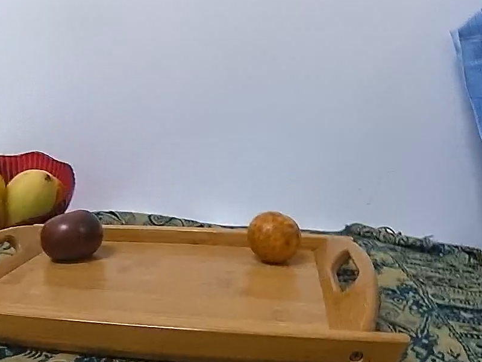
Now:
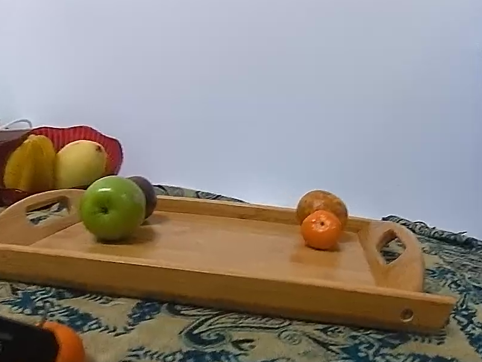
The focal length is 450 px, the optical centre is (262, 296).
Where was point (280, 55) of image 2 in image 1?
[231, 63]
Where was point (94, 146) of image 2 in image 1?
[42, 176]
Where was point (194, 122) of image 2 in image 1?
[147, 138]
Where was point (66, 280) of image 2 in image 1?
[5, 336]
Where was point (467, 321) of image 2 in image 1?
[427, 352]
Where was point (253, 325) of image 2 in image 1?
out of view
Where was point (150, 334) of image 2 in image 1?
out of view
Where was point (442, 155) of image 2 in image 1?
[405, 155]
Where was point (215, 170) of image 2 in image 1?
[172, 186]
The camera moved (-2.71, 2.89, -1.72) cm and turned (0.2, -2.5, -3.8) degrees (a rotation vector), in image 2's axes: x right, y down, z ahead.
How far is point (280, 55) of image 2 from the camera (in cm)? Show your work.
In image 1: (231, 63)
Lens distortion: too large to triangulate
Estimated depth ≈ 71.3 cm
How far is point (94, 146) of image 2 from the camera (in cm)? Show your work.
In image 1: (42, 176)
Lens distortion: too large to triangulate
Estimated depth ≈ 57.5 cm
